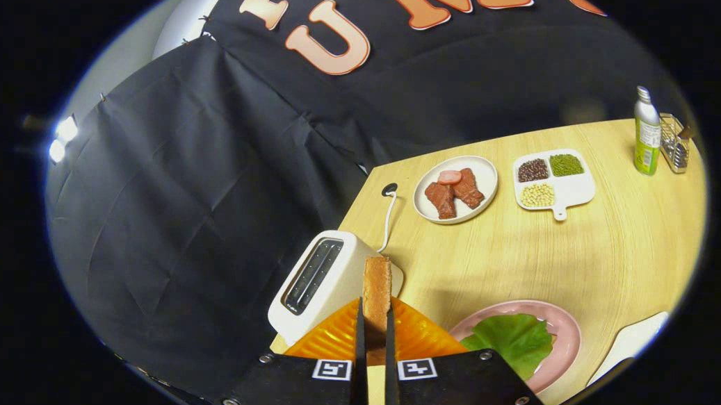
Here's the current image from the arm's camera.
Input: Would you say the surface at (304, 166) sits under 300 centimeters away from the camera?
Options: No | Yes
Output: Yes
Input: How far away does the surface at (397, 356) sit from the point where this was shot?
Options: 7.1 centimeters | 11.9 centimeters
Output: 7.1 centimeters
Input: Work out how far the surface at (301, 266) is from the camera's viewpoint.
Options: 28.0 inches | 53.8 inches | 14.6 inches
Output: 14.6 inches
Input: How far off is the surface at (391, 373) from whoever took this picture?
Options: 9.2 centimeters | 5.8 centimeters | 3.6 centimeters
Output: 5.8 centimeters
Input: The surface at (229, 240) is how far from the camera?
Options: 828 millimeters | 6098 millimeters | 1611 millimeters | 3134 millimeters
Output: 828 millimeters
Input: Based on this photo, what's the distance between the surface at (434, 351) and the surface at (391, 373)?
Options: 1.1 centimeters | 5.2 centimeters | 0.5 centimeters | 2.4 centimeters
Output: 2.4 centimeters
